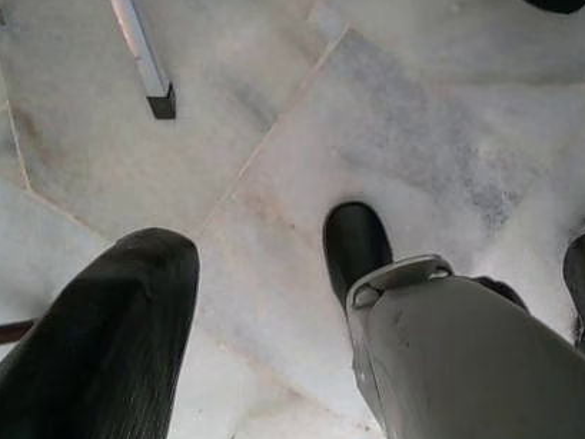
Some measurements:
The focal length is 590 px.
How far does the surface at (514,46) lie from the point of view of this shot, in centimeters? 57.4 centimeters
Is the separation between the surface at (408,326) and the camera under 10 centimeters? no
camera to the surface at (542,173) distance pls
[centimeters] 58.7 centimeters
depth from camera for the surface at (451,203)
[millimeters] 597 millimeters
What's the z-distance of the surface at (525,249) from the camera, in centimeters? 59.9 centimeters
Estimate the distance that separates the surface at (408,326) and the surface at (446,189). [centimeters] 39.2 centimeters
